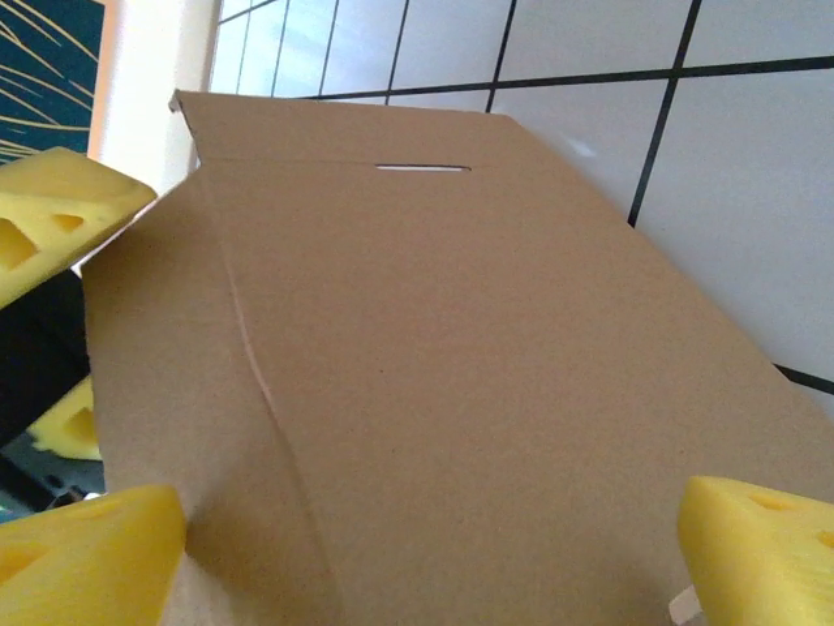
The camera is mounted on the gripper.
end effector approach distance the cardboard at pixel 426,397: 3.2 centimeters
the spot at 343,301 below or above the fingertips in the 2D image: above
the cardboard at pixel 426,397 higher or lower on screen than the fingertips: higher
